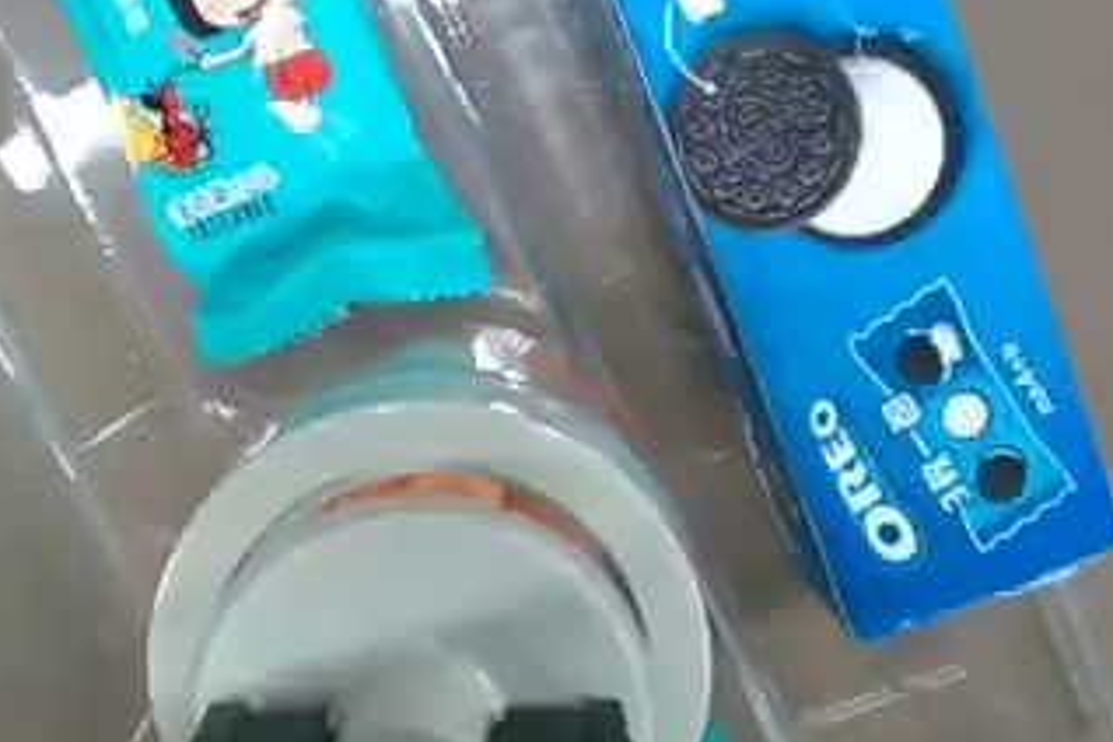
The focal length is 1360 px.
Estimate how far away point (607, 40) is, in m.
0.294
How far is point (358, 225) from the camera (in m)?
0.234
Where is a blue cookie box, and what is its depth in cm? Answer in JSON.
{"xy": [876, 467], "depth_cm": 27.5}
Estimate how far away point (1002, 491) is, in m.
0.276
